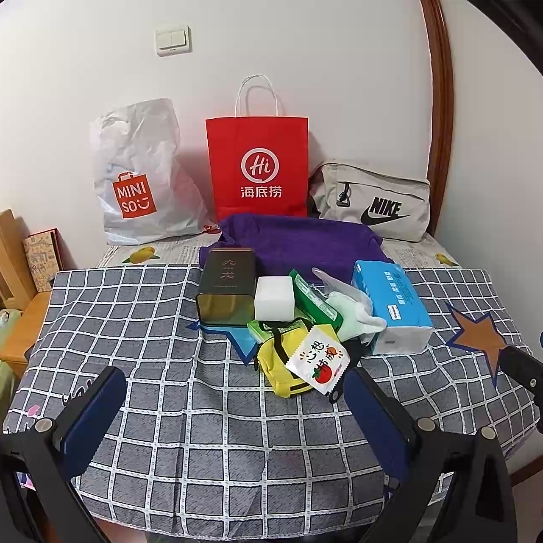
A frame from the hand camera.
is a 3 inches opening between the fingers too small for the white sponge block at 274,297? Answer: nope
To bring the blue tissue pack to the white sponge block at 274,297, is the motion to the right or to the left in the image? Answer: left
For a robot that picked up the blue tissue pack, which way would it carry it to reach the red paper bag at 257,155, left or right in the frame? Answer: left
